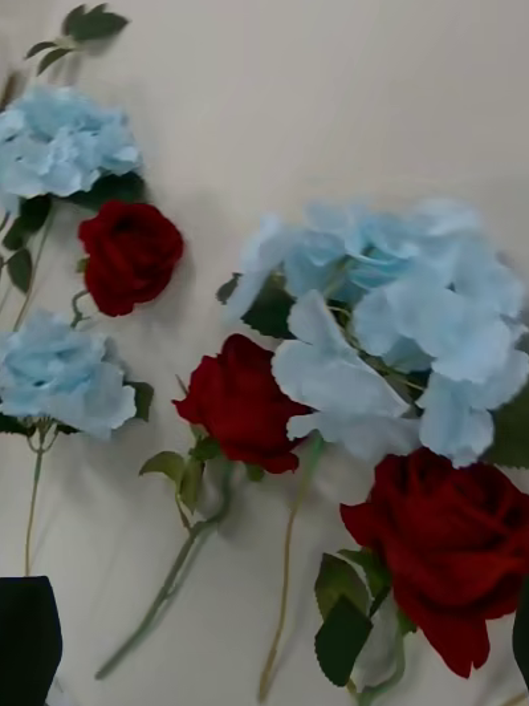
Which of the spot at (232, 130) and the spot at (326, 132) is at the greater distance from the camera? spot at (232, 130)
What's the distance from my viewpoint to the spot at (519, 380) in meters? 0.217
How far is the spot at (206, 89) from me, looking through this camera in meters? 0.455
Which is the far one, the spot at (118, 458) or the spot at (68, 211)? spot at (68, 211)
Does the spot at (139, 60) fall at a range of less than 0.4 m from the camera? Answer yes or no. no
